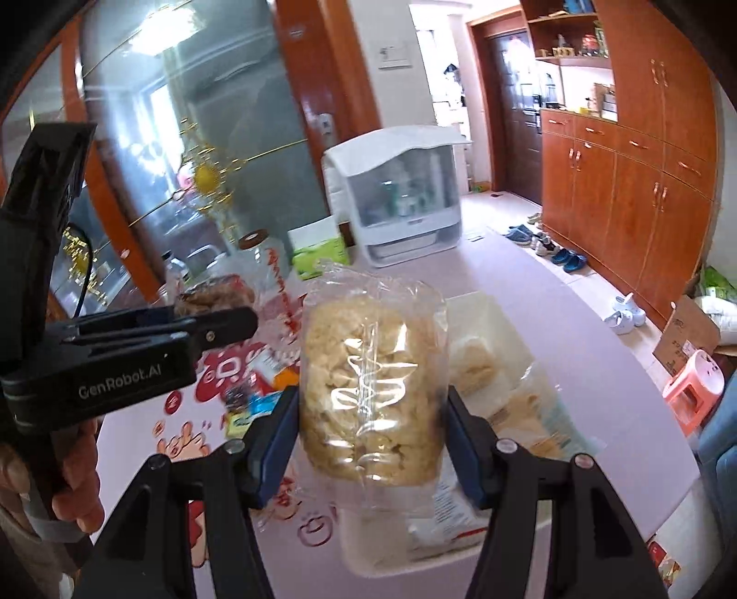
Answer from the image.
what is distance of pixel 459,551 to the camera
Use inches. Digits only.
8.2
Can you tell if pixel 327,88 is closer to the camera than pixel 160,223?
yep
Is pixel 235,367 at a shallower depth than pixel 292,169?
yep
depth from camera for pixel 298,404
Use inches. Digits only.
4.2
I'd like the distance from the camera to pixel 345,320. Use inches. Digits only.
4.2
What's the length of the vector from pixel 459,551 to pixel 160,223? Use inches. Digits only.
38.1
